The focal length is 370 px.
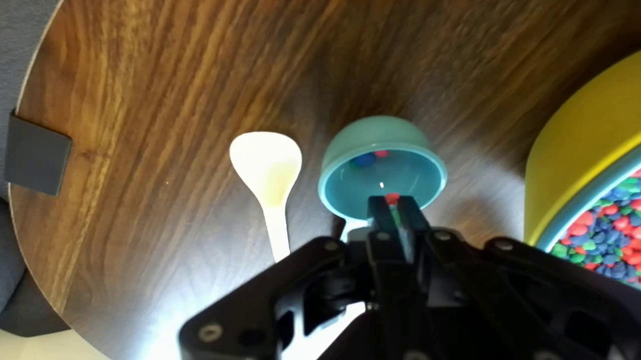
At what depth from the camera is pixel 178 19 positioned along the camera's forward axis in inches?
6.01

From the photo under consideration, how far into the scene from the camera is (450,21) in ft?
0.522

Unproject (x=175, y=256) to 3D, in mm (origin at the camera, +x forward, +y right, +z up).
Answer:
(267, -107, -54)

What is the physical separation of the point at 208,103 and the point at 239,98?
0.015 m

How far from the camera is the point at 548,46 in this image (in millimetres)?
169

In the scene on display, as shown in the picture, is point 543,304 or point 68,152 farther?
point 68,152

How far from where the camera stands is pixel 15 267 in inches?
43.30

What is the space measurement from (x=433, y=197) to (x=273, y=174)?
0.087m

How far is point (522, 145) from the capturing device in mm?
210

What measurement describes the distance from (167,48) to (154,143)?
5.7cm

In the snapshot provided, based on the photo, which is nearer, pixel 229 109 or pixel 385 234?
pixel 385 234

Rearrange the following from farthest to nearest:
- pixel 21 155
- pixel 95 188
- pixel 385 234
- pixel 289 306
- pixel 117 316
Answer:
pixel 117 316
pixel 95 188
pixel 21 155
pixel 385 234
pixel 289 306

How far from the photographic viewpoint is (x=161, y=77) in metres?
0.170

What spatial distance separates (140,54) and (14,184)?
12.2 centimetres

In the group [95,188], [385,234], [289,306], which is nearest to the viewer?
[289,306]

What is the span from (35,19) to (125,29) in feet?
2.891

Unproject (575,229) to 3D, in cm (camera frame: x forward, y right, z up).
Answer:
(19.1, 13.1, -2.5)

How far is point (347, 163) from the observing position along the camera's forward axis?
19.0cm

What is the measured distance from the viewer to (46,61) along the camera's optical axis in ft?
0.532

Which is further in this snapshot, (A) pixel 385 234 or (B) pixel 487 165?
(B) pixel 487 165

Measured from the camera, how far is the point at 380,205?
15.4cm

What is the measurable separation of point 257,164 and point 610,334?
16.0cm

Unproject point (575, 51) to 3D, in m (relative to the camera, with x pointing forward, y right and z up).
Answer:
(0.172, 0.118, 0.061)
